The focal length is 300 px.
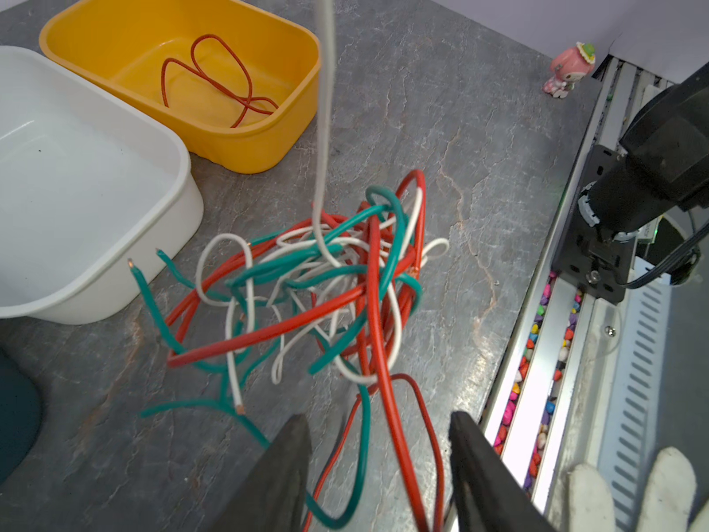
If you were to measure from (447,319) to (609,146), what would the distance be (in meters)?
0.33

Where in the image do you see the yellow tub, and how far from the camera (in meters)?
[301,105], 0.300 meters

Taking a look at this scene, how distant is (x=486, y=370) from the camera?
0.822 ft

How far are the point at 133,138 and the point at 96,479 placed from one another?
255mm

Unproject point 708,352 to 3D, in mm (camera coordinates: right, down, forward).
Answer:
(338, 78, 264)

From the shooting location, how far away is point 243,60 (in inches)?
14.80

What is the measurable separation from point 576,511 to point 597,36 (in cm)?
60.4

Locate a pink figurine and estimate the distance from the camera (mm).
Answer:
(570, 64), 361 mm

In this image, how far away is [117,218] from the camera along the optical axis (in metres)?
0.29

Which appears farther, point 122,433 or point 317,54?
point 317,54

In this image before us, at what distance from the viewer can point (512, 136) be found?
1.196 feet

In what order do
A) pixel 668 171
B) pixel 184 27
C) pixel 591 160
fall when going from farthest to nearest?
pixel 184 27 → pixel 591 160 → pixel 668 171

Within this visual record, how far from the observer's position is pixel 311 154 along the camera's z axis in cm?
33.5

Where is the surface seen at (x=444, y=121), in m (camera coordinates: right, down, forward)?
(0.114, -0.170, 0.369)

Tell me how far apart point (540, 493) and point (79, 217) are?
1.456 ft

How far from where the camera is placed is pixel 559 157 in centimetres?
35.6

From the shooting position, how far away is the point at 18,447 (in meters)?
0.21

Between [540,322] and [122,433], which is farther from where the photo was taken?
[540,322]

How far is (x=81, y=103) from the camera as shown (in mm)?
291
